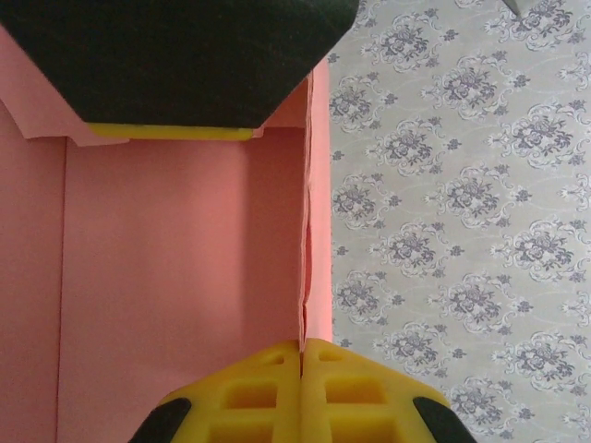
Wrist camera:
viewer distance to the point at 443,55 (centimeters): 39
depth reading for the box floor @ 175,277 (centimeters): 13
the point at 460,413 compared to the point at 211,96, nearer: point at 211,96
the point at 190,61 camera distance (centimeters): 6
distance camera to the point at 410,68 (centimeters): 40
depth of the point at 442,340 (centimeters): 41
